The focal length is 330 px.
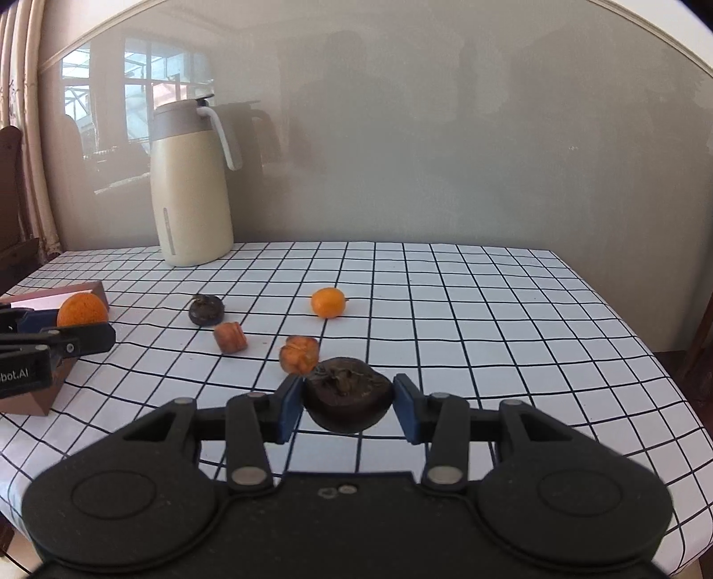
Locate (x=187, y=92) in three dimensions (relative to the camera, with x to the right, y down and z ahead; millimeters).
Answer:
(-303, -396, 482)

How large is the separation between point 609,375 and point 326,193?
503mm

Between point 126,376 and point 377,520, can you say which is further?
point 126,376

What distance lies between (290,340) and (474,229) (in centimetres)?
42.5

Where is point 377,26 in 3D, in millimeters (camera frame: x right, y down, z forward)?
(48, -454, 406)

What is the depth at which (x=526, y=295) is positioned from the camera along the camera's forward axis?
15.49 inches

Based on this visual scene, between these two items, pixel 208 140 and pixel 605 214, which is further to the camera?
pixel 605 214

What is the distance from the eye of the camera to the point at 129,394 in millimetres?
251

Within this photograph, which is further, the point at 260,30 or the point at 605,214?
the point at 605,214

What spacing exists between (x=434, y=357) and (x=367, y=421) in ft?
0.63

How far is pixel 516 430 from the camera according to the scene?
7.2cm

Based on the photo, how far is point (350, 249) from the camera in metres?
0.54

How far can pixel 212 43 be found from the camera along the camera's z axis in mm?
432

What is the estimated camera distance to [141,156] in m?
0.55

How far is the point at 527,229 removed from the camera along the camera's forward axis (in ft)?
1.78

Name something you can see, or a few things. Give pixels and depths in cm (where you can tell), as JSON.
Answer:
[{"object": "held fruit", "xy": [346, 397], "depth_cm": 12.3}, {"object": "box", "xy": [35, 396]}, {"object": "tablecloth", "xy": [446, 312], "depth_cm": 36.5}]

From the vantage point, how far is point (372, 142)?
20.00 inches

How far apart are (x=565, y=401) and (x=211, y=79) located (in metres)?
0.70
